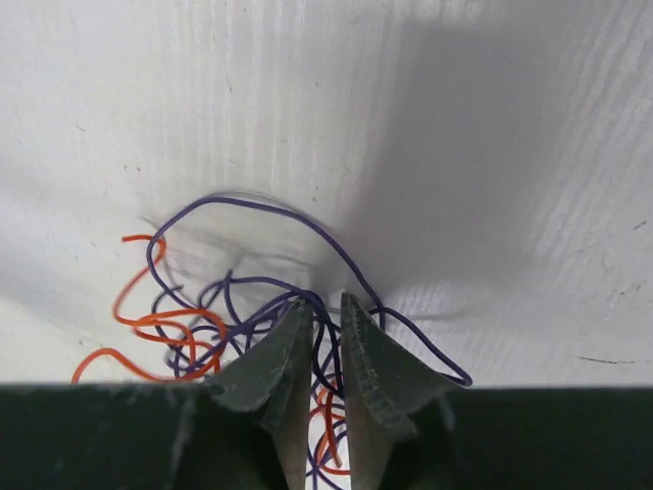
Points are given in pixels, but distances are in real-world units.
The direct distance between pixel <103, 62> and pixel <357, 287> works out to 4.1 inches.
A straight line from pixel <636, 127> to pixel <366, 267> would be 3.1 inches long.
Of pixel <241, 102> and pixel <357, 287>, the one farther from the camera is pixel <357, 287>.
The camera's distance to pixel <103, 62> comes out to 5.2 inches.
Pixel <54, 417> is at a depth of 1.3 inches.
